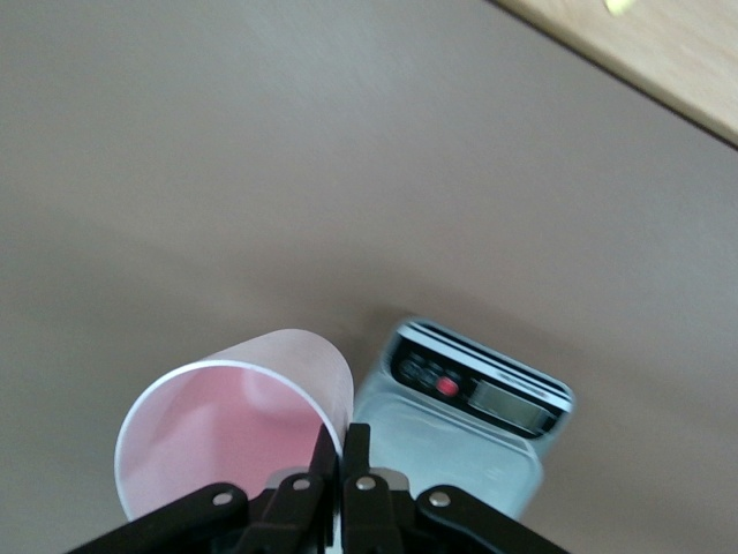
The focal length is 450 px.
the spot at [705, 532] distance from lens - 0.38 metres
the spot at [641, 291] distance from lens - 0.33 metres
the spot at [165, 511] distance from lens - 0.10 metres
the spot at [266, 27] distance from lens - 0.28 metres
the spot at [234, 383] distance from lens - 0.22 metres
